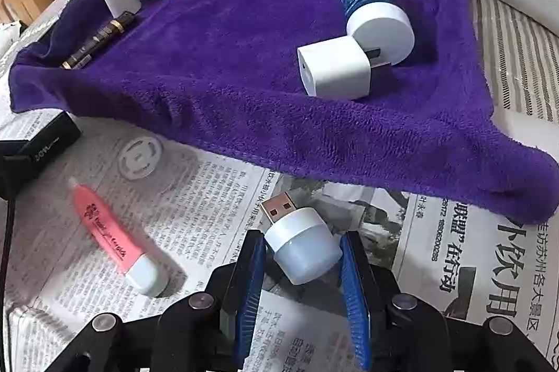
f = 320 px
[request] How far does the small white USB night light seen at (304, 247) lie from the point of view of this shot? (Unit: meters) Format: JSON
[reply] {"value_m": 0.108}
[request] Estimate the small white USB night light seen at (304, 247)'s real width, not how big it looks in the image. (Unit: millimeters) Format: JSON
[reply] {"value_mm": 21}
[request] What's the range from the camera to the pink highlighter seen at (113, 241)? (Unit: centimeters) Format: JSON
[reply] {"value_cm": 12.6}
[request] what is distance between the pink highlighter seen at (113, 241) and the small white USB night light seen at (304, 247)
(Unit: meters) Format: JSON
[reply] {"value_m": 0.089}
